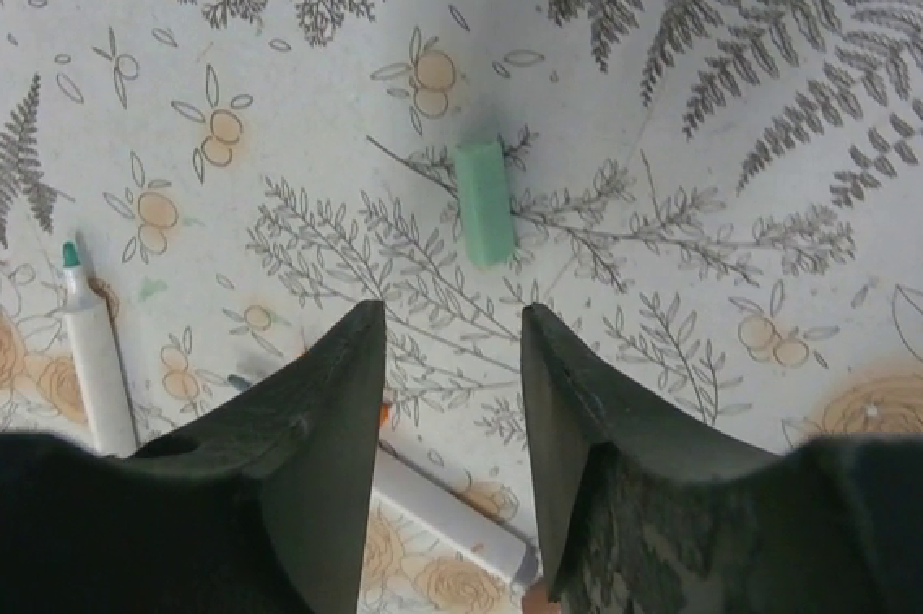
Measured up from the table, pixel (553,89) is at 0.0 inches.
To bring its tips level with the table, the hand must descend 1.6 inches.
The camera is 6.7 inches above the table.
